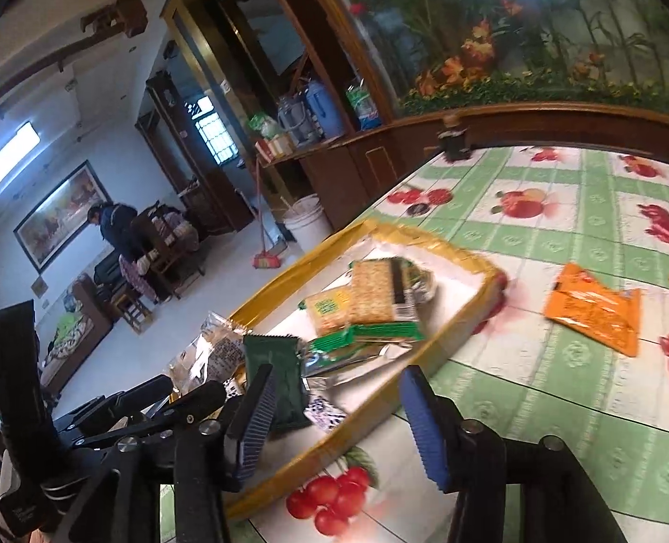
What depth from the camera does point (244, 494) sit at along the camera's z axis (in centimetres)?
14.2

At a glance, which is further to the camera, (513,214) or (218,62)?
(218,62)

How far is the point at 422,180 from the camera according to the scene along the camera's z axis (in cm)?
49.5

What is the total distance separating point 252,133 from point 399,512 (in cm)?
222.2

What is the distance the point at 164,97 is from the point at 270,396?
4051mm

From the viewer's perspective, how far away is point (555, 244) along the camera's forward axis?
237 mm

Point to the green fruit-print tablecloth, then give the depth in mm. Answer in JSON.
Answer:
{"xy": [543, 395], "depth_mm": 141}

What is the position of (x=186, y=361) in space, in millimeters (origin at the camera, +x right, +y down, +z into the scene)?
(-147, 87, 254)

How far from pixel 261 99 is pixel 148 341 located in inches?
93.19

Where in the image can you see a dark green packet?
(276, 371)

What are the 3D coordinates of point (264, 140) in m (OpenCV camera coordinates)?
(-0.481, -0.922, 1.859)

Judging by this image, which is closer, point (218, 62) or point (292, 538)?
point (292, 538)

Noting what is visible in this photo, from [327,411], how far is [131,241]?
3.162 m

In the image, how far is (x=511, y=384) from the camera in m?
0.160

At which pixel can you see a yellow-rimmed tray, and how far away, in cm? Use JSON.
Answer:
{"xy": [429, 351], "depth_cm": 17.6}

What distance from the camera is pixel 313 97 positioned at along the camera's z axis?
142.3 cm

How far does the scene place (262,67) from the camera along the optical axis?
1.779 m

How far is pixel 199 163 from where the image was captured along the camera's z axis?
3.278 m

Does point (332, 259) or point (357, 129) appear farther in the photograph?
point (357, 129)

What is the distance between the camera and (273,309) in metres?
0.319
